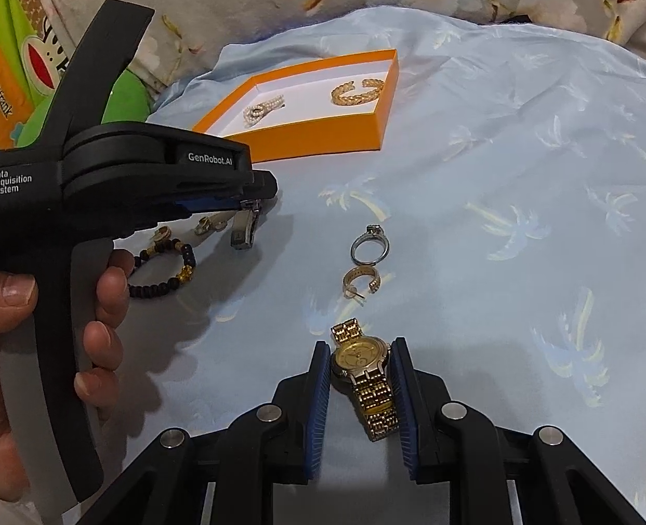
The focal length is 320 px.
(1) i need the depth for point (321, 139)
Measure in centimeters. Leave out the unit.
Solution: 23.7
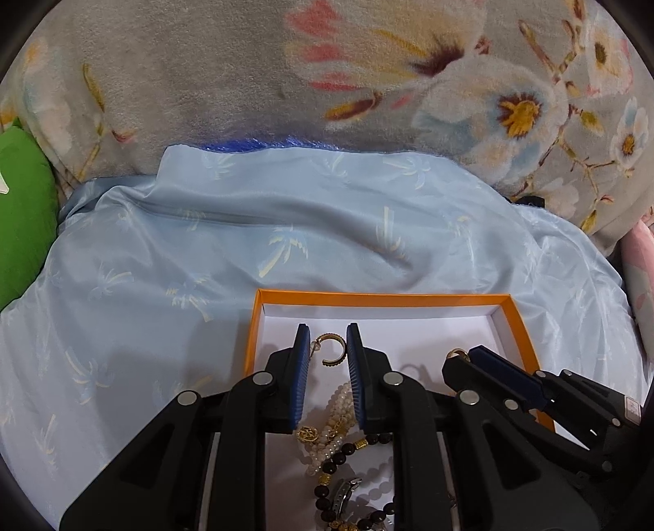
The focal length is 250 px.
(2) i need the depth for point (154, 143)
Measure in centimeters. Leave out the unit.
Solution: 20.8
